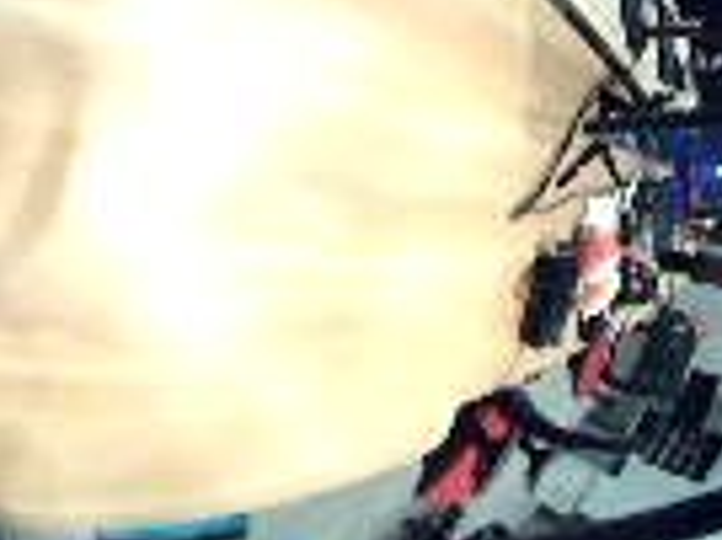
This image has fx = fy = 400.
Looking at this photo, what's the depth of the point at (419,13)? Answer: Its depth is about 376 mm.
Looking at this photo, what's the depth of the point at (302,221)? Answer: Its depth is about 364 mm.
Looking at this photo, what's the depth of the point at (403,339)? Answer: Its depth is about 512 mm.
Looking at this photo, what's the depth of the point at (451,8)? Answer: Its depth is about 405 mm.
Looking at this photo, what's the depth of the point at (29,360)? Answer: Its depth is about 255 mm.
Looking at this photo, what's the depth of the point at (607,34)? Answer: Its depth is about 828 mm.
